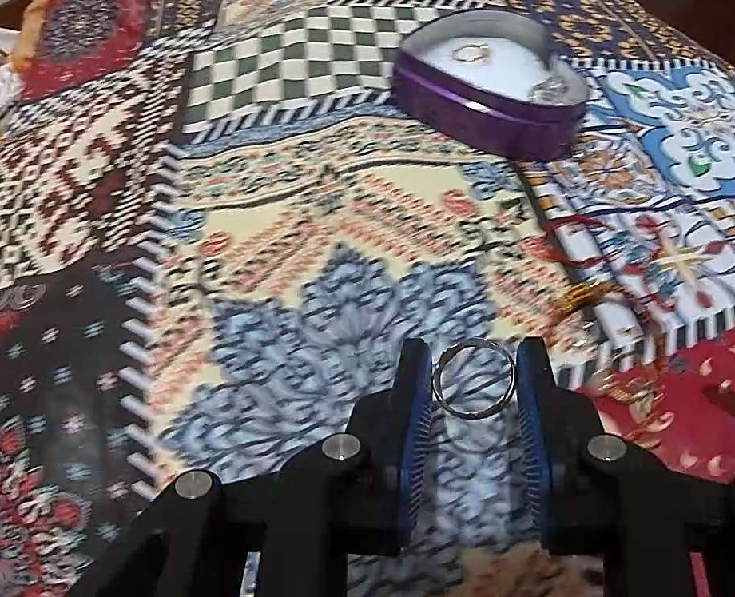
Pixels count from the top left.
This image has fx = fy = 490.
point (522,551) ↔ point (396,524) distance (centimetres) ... 7.8
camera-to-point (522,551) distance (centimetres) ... 12.7
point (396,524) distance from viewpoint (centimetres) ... 7.2
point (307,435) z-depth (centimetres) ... 16.4
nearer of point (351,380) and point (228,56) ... point (351,380)
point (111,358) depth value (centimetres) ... 16.5
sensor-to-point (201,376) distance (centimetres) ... 16.7
